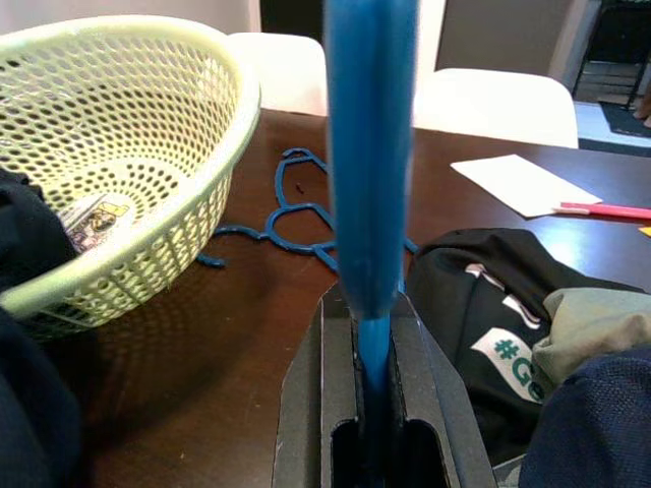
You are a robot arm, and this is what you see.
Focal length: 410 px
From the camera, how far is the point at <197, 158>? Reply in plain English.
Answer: Approximately 36.5 cm.
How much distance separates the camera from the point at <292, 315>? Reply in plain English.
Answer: Estimated at 28.9 cm.
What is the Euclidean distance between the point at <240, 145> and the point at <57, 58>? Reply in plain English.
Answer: They're about 25.7 cm apart.
